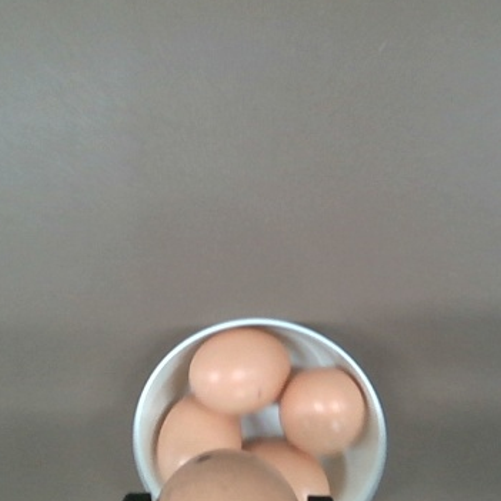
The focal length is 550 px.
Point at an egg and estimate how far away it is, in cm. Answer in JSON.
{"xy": [240, 368], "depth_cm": 25.0}
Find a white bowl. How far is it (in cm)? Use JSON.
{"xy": [354, 471], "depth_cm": 27.3}
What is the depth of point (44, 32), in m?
0.272
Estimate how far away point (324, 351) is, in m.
0.271
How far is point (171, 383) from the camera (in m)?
0.269
